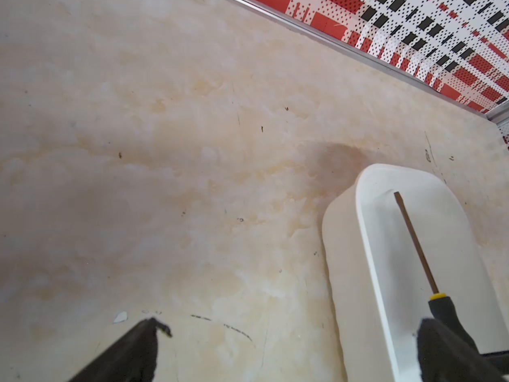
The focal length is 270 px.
To center the gripper on the screwdriver located at (440, 303), go left or right?
=> right
If the hand keeps moving straight where it points, how far until the fingertips are level with the screwdriver located at (440, 303) in m? Just the number.
=> 0.096
